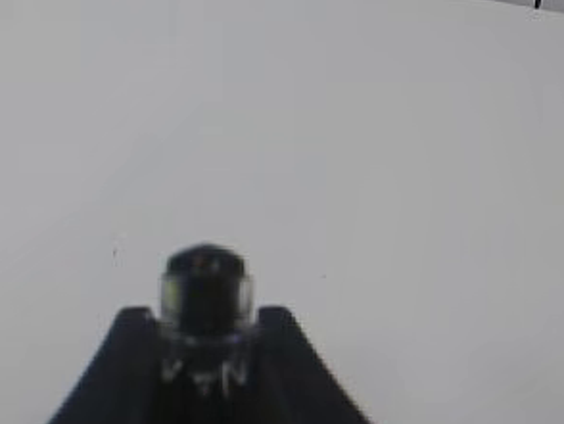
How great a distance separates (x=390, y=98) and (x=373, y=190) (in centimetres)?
11.2

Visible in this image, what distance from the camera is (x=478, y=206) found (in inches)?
23.02

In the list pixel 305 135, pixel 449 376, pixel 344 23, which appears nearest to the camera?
pixel 449 376

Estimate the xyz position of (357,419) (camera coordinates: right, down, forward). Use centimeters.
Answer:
(0.7, 2.0, 9.2)

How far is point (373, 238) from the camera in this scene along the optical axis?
0.556 metres

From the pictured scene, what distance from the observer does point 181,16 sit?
2.508ft

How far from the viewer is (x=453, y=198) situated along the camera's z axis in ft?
1.931

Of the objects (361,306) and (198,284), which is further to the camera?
(361,306)

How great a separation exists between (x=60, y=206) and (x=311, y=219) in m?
0.152

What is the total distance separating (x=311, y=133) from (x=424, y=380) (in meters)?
0.217

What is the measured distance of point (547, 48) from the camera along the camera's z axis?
2.426ft

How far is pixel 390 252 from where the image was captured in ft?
1.793

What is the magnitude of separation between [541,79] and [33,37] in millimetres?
390

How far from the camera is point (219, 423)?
4.09 inches

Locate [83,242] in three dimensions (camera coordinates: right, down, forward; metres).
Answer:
(-0.115, 0.018, 0.542)

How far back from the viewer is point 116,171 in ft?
1.951

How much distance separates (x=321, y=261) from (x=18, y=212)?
7.27 inches

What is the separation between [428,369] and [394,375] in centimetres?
1.8

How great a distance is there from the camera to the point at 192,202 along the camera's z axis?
574 millimetres

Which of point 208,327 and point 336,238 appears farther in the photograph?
point 336,238

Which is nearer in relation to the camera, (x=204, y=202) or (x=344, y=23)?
(x=204, y=202)

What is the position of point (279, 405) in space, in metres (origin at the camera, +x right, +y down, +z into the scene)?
(0.000, 0.019, 0.093)

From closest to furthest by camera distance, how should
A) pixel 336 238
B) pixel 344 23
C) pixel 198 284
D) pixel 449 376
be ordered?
pixel 198 284
pixel 449 376
pixel 336 238
pixel 344 23
